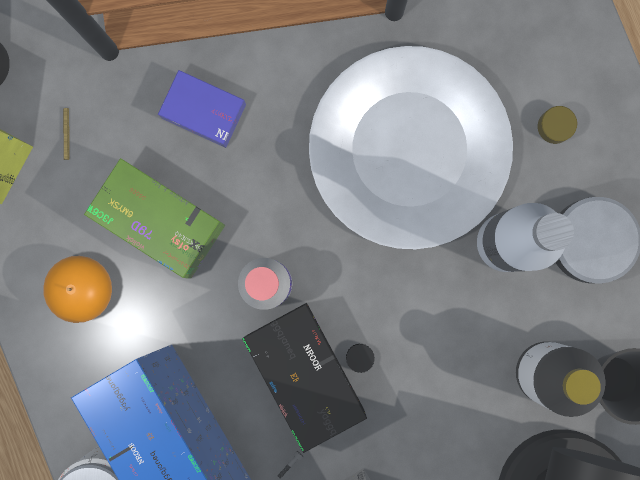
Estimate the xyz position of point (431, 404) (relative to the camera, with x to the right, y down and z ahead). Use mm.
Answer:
(112, 165, 1099)

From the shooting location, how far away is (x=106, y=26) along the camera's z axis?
1107 millimetres

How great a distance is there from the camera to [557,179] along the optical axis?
1.107m

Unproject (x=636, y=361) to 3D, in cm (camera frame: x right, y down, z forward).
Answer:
(31.0, 11.9, 107.4)

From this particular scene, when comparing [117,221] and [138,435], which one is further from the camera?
[117,221]

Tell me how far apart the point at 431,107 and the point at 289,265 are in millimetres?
214

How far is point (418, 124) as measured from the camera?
3.628ft

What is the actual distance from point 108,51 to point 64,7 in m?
0.177

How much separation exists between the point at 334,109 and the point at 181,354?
0.290 m

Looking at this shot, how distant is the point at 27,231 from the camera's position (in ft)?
3.630

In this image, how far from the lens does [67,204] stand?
1.107 m

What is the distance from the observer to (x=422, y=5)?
3.657 ft

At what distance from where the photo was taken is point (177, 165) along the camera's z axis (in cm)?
110.9

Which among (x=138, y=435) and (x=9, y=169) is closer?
(x=138, y=435)

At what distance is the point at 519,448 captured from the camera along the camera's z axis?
3.548 feet

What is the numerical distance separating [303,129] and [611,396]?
16.08 inches

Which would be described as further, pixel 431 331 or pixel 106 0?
pixel 431 331
